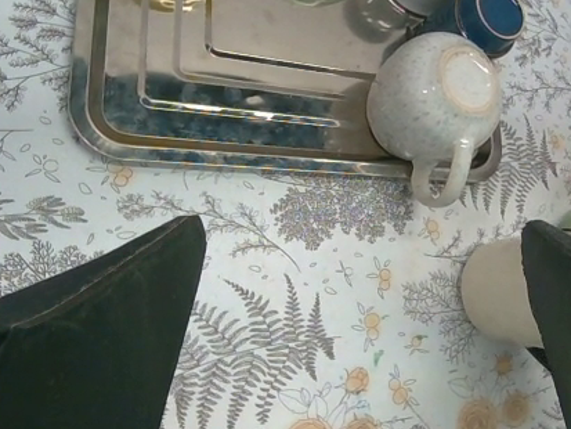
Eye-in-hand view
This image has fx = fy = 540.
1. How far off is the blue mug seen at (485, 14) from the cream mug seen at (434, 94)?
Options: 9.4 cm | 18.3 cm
9.4 cm
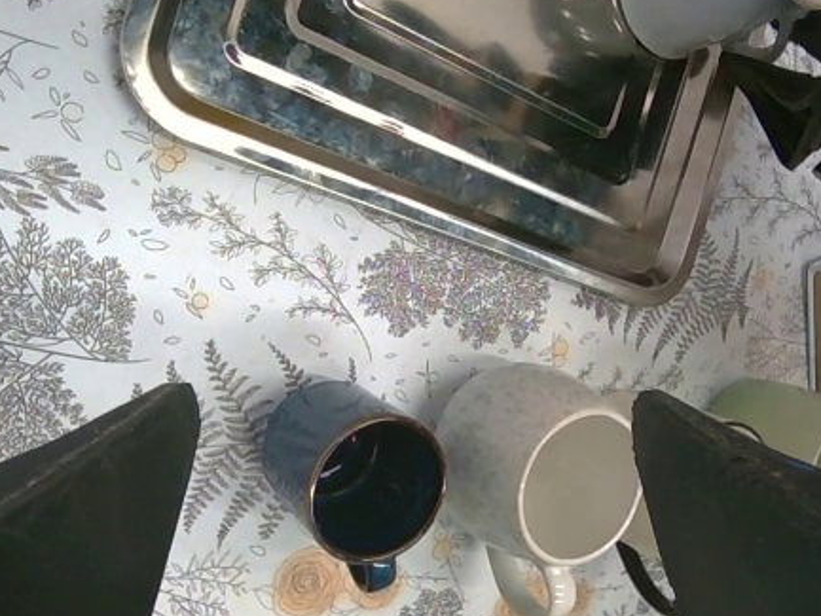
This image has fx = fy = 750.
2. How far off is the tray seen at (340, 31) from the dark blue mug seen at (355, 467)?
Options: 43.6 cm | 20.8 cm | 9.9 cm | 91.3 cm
20.8 cm
